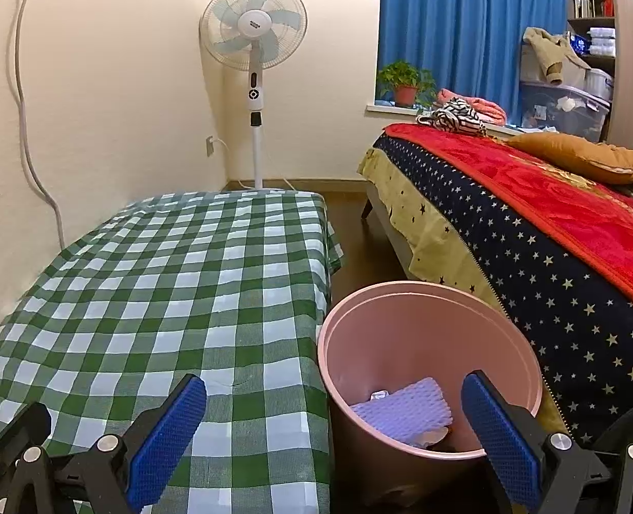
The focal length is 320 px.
1. i need the depth for the surface at <452, 52>
[centimetres] No need to be exact.
183 cm
2. i need the depth for the surface at <520, 338>
[centimetres] No need to be exact.
31 cm
3. i need the depth for the surface at <112, 146>
[centimetres] No need to be exact.
59 cm
4. i need the depth for the surface at <126, 404>
[centimetres] No need to be exact.
22 cm
5. i need the depth for the surface at <98, 405>
[centimetres] No need to be exact.
21 cm
6. i need the depth for the surface at <148, 123>
[centimetres] No need to be exact.
76 cm
7. Estimate the real-world distance between the surface at <148, 123> and the surface at <126, 404>. [centimetres] No need to be exact.
81 cm
